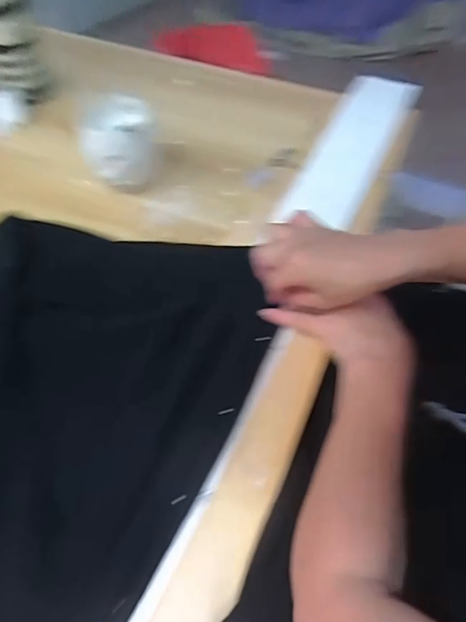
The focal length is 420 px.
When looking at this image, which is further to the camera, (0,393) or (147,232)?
(147,232)

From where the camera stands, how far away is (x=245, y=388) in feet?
1.327

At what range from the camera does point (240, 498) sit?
0.341 metres

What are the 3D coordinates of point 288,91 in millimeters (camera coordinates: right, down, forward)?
(76, -308, 670)

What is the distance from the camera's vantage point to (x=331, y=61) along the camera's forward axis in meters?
2.098

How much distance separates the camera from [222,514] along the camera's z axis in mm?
331

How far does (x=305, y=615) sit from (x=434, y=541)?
0.114m

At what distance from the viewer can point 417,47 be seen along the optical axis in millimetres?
2193

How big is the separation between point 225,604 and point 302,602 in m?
0.082

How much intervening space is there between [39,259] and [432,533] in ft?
1.420

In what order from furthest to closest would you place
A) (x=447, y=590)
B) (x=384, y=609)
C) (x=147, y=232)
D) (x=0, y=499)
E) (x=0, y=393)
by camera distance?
1. (x=147, y=232)
2. (x=0, y=393)
3. (x=0, y=499)
4. (x=447, y=590)
5. (x=384, y=609)

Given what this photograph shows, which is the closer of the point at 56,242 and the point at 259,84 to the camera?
the point at 56,242

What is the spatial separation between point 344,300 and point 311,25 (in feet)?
7.419

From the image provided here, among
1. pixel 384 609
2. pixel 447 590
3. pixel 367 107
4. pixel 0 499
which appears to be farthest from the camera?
pixel 367 107

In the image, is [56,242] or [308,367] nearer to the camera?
[308,367]

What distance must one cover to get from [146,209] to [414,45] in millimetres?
2136

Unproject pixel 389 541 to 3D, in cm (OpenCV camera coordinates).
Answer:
(9.6, 14.3, 24.8)

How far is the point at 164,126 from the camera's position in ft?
2.032

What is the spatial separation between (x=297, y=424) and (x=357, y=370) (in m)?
0.075

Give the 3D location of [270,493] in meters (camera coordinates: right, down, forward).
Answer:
(0.032, 0.158, 0.346)

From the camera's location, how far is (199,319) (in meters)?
0.428

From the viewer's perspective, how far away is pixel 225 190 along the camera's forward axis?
566mm

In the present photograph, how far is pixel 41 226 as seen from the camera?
49.5cm
